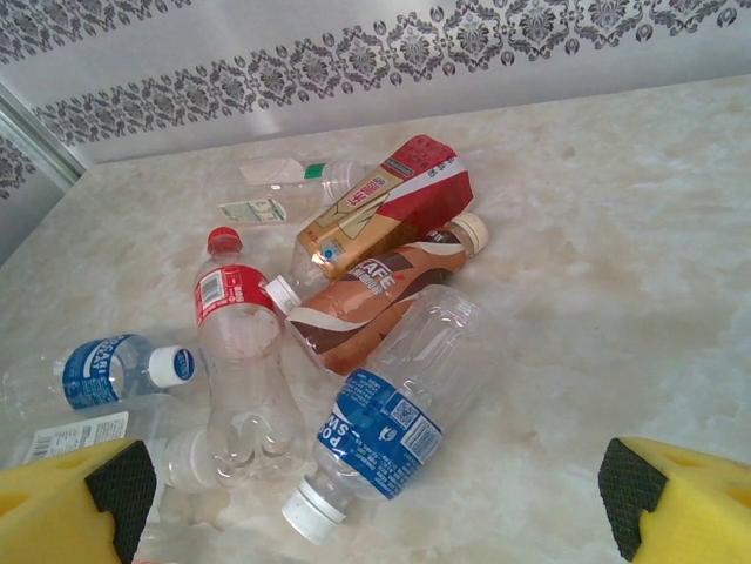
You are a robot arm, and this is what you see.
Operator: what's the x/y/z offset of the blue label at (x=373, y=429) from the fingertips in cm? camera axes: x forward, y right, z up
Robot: (15.1, -0.2, -4.0)
